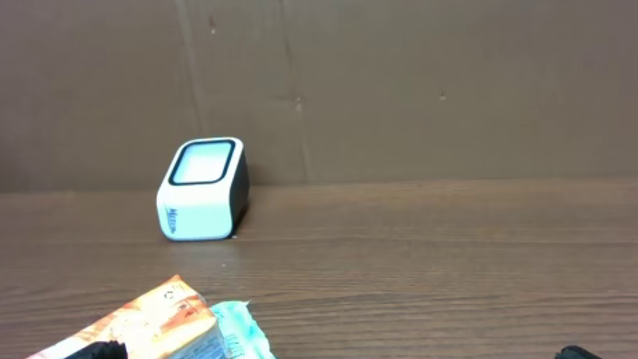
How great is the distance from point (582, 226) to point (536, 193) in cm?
8.9

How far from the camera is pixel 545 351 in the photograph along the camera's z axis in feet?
1.03

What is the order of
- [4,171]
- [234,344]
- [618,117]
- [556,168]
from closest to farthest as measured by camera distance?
1. [234,344]
2. [618,117]
3. [556,168]
4. [4,171]

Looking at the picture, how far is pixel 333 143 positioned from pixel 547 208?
28.5cm

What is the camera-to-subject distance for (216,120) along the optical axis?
0.65m

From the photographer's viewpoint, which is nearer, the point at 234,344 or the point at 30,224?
the point at 234,344

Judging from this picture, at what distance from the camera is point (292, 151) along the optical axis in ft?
2.10

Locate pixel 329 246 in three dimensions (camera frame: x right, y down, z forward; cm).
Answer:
(1.2, 7.4, 48.7)

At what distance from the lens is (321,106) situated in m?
0.61

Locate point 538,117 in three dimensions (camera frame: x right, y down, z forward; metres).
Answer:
(0.276, -0.078, 0.551)

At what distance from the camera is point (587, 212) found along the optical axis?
0.49 m

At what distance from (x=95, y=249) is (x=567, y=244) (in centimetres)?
53.3

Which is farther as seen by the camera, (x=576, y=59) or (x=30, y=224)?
(x=30, y=224)

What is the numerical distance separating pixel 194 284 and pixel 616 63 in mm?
533

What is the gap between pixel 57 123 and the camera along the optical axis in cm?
71.2

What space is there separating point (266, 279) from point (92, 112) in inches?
16.80

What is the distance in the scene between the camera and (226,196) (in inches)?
20.10

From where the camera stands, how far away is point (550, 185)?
22.02 inches

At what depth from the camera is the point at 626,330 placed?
0.32 metres

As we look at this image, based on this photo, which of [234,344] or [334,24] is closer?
[234,344]

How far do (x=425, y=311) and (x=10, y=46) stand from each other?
2.270ft

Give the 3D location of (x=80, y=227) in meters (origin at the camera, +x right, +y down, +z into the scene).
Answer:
(-0.320, 0.065, 0.610)

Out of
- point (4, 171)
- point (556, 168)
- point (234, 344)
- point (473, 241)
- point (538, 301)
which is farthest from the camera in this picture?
point (4, 171)
